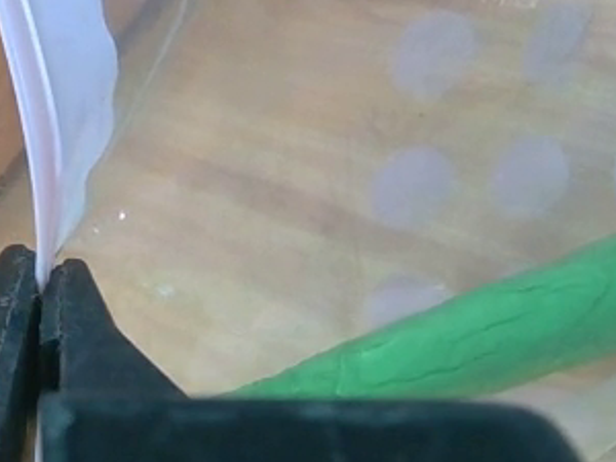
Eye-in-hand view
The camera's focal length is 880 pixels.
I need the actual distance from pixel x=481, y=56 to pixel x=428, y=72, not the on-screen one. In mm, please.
approx. 20 millimetres
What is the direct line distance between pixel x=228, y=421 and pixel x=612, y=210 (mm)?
approx. 321 millimetres
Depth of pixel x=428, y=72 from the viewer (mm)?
approx. 370 millimetres
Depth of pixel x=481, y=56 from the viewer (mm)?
approx. 364 millimetres
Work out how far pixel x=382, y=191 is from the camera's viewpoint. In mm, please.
approx. 367 millimetres
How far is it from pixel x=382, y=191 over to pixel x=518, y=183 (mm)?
approx. 49 millimetres
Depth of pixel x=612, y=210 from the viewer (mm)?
approx. 339 millimetres
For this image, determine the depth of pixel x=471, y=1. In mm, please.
approx. 370 millimetres
